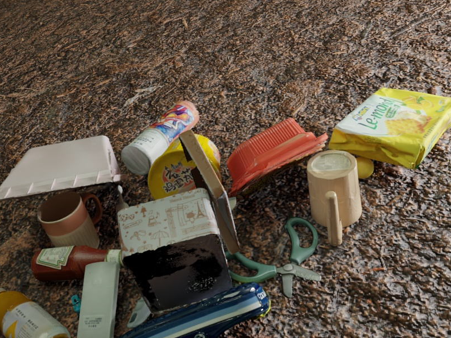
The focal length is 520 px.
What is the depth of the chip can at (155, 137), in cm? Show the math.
Edges: (127, 168), (192, 103)
True span across the view ≈ 19.9 cm
Span in the image = √((192 - 127)² + (168 - 103)²) = 92 px
Depth = focal length × true span / span in the image = 520 × 19.9 / 92 = 112.5 cm
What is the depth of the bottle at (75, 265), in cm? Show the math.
Edges: (30, 266), (121, 258)
True span across the view ≈ 15.6 cm
Span in the image = √((121 - 30)² + (266 - 258)²) = 91 px
Depth = focal length × true span / span in the image = 520 × 15.6 / 91 = 89.1 cm
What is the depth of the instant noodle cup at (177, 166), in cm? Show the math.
Edges: (147, 176), (220, 155)
True span across the view ≈ 14.4 cm
Span in the image = √((220 - 147)² + (176 - 155)²) = 76 px
Depth = focal length × true span / span in the image = 520 × 14.4 / 76 = 98.5 cm
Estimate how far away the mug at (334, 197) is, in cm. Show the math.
Edges: (328, 150), (338, 245)
True span across the view ≈ 15.7 cm
Span in the image = √((338 - 328)² + (245 - 150)²) = 96 px
Depth = focal length × true span / span in the image = 520 × 15.7 / 96 = 85.0 cm
